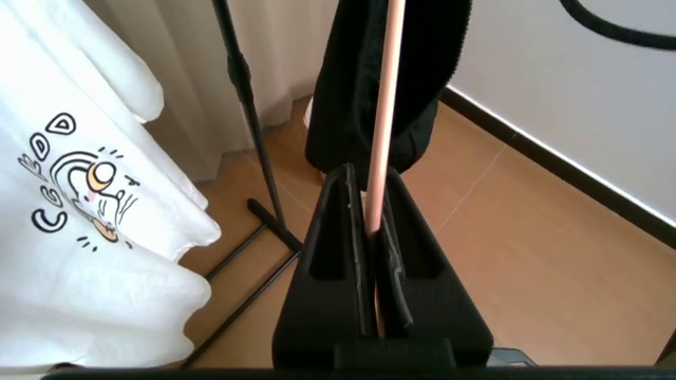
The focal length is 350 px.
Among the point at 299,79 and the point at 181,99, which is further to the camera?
the point at 299,79

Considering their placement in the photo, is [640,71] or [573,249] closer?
[640,71]

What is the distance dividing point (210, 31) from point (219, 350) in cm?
98.3

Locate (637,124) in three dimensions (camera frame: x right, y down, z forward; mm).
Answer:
(984, -212, 1108)

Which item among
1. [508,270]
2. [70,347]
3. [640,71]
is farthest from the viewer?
[508,270]

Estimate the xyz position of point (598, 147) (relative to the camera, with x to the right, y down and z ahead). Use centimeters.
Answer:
(96.7, -15.4, 125.1)

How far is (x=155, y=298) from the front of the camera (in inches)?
25.19

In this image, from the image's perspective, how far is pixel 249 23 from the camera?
3.448 ft

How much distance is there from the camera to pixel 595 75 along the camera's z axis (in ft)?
3.571

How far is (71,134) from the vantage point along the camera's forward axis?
0.453 meters

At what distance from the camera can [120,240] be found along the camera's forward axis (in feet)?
1.722

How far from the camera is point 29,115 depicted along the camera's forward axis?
0.399 metres

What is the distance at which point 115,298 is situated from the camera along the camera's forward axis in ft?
1.756

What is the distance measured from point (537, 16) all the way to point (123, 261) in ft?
4.311

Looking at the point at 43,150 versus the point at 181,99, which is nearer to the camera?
the point at 43,150

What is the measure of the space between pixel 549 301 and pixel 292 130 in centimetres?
120.6

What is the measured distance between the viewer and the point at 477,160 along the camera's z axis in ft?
4.909

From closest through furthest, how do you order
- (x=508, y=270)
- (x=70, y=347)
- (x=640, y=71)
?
1. (x=70, y=347)
2. (x=640, y=71)
3. (x=508, y=270)

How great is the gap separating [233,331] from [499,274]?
0.959m

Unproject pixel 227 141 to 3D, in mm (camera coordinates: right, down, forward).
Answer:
(-438, -192, 1395)

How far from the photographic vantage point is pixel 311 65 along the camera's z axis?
1436 mm

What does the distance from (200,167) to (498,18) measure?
1206 mm

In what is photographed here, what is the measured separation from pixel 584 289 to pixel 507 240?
1.003 feet
